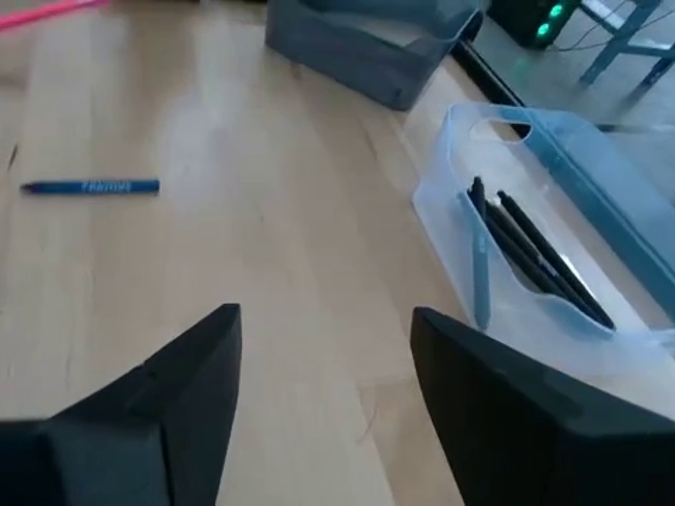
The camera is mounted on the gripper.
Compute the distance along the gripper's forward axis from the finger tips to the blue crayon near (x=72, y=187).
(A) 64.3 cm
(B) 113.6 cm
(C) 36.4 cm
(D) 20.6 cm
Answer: (D)
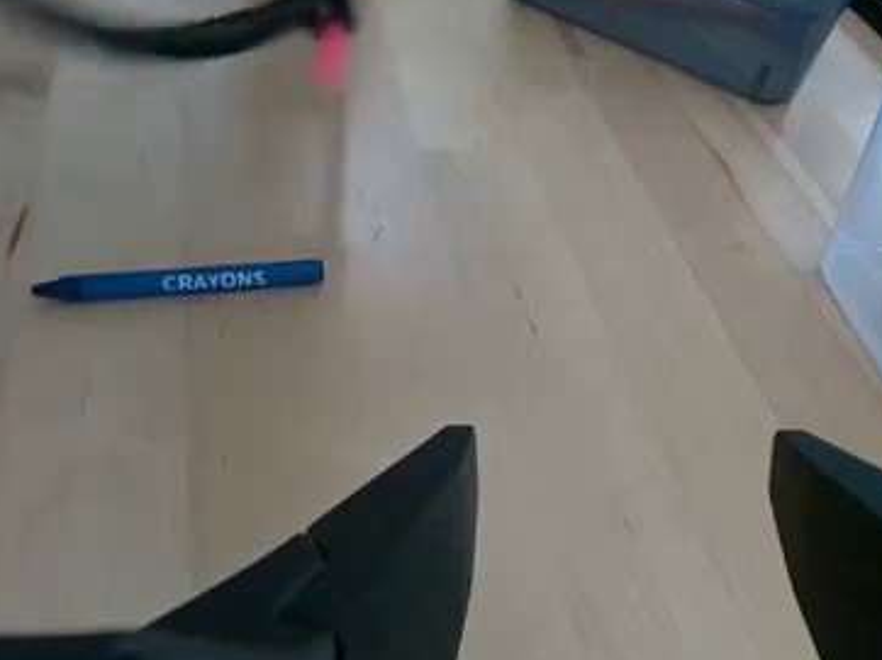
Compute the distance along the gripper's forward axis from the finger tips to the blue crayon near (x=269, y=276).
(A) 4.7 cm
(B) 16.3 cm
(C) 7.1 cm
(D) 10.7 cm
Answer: (B)
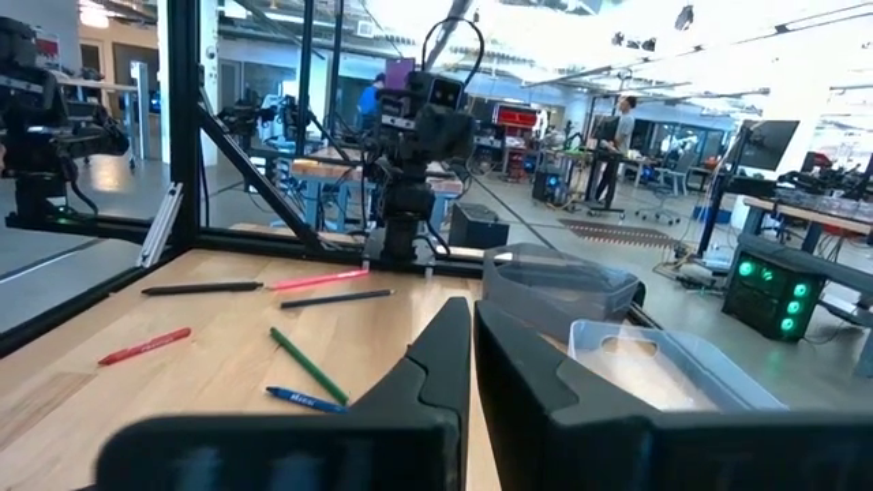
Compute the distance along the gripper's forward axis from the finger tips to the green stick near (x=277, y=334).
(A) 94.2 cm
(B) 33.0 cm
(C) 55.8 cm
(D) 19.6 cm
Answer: (B)
